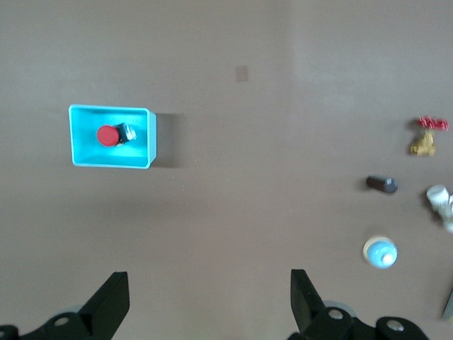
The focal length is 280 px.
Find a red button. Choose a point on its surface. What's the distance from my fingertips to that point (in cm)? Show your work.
Where the fingertips would meet: at (211, 276), depth ≈ 16.4 cm
Red button: at (107, 134), depth ≈ 48.3 cm
Ahead = object depth - fingertip depth = 48.3 - 16.4 = 31.9 cm
Right of the fingertips ≈ -20.3 cm
Down from the fingertips ≈ -13.1 cm
Straight-line distance = sqrt(ahead^2 + right^2 + down^2) = sqrt(31.9^2 + (-20.3)^2 + (-13.1)^2) = 40.0 cm
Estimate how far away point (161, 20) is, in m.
0.52
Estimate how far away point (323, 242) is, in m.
0.60
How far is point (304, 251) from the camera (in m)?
0.61
